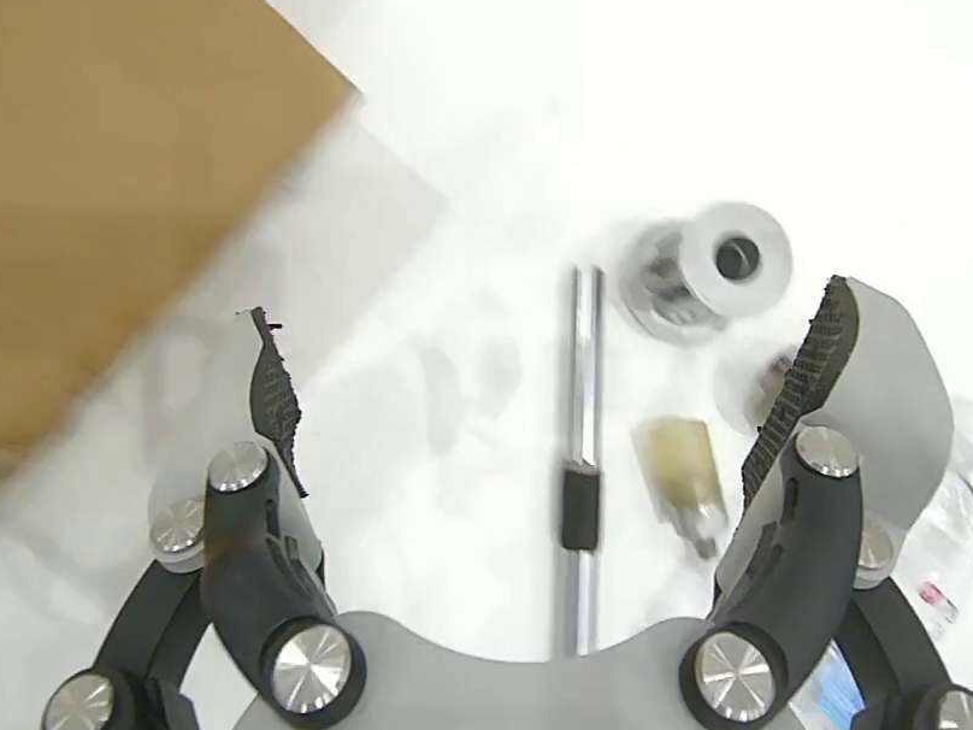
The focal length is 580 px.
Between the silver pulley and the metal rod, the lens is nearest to the silver pulley.
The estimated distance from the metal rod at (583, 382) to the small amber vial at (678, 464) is 55mm.
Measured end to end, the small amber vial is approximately 65mm.
